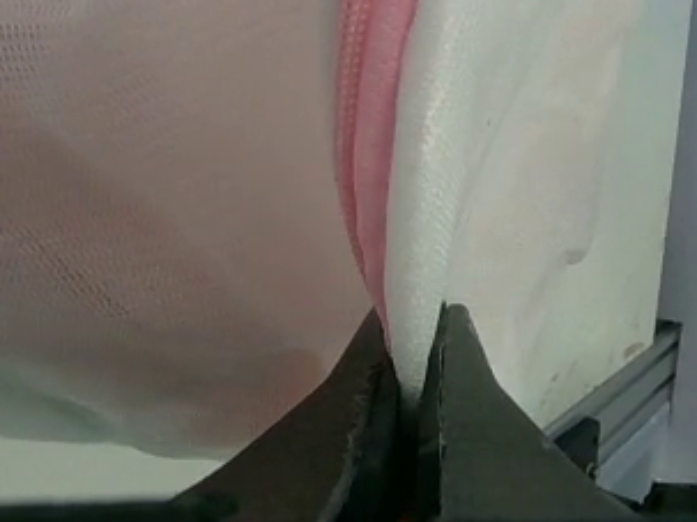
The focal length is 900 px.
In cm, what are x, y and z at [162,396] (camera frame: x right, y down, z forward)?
(-3.2, 2.4, 17.0)

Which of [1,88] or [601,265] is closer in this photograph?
[1,88]

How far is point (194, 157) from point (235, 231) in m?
0.013

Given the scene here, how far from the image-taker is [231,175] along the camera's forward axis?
0.141 metres

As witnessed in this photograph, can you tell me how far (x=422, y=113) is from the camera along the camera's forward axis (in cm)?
10.6

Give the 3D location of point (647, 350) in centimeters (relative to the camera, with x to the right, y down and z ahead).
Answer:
(24.6, 7.5, 72.2)

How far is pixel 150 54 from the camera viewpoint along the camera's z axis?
0.451ft

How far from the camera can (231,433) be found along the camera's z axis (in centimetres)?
16.8

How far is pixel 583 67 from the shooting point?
0.613ft

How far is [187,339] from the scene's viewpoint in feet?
0.520

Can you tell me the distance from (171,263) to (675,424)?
73.2 centimetres

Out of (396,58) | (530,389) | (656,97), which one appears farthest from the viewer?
(656,97)

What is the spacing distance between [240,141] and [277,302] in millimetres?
27

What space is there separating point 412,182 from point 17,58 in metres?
0.070

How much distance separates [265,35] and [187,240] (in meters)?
0.038

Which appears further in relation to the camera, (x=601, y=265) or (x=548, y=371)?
(x=601, y=265)

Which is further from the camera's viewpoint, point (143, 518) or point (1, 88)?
point (1, 88)

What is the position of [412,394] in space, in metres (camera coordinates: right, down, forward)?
(0.008, 0.016, 0.107)

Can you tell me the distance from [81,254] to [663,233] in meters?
0.633

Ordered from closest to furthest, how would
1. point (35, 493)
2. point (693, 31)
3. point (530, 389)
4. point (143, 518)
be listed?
point (143, 518)
point (35, 493)
point (530, 389)
point (693, 31)

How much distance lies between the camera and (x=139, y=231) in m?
0.151

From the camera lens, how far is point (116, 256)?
0.153 m

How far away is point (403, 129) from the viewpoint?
0.107 metres
